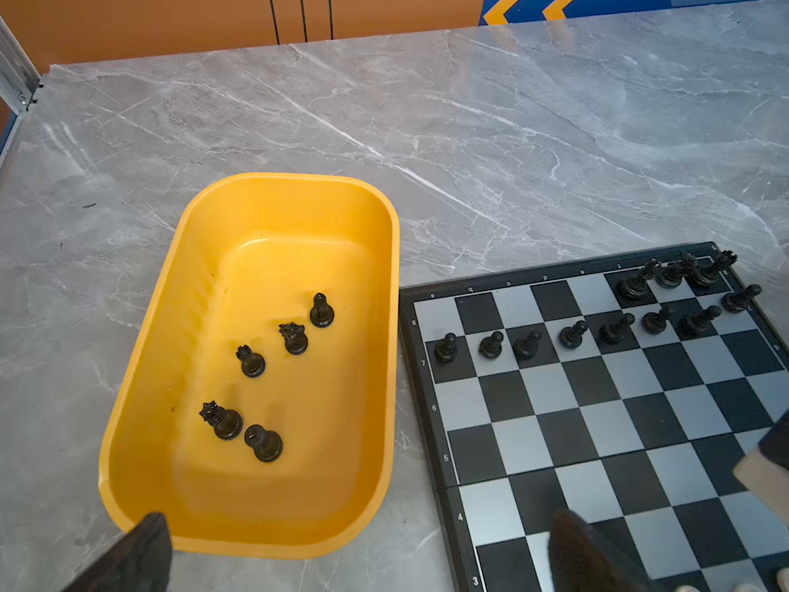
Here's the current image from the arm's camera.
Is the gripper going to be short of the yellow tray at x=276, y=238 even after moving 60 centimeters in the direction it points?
no
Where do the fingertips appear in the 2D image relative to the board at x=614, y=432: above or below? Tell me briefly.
The fingertips appear below the board at x=614, y=432 in the 2D image.
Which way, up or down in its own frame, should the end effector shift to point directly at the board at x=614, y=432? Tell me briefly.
The gripper should go down.
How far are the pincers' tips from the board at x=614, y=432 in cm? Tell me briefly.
24.5 centimeters.
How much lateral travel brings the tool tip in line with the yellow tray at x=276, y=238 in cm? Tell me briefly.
I'd say 7.3 centimeters to the left.
